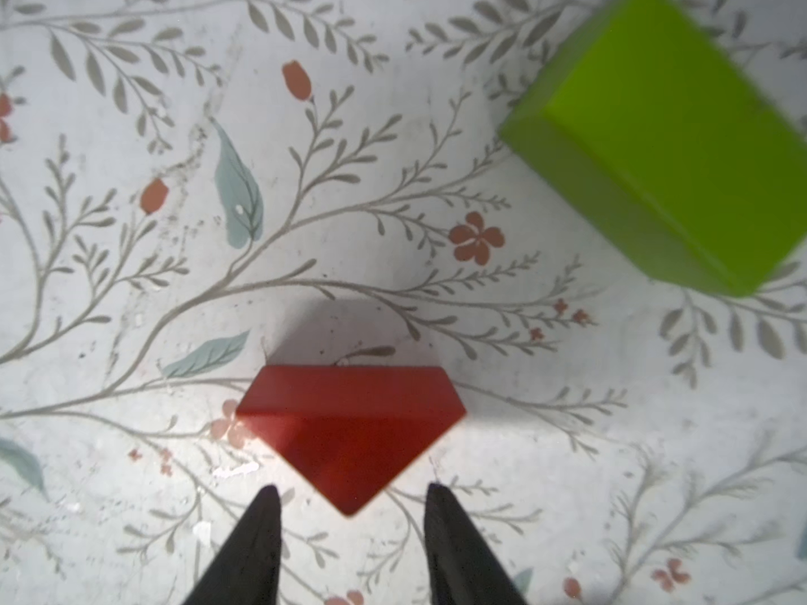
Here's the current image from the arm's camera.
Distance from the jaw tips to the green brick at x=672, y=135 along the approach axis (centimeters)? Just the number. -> 2.3
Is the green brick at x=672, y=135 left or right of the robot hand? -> right
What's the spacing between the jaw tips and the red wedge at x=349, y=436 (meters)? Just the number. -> 0.020
